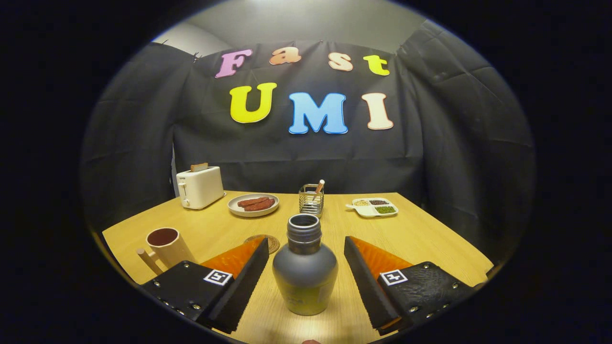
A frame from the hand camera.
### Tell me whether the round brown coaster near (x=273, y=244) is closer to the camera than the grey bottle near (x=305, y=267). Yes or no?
No.

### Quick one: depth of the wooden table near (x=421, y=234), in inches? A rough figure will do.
12 inches.

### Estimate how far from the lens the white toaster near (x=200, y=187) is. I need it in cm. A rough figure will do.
47 centimetres.

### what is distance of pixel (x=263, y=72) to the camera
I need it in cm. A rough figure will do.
74 centimetres.

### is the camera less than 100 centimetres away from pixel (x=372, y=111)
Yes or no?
Yes.

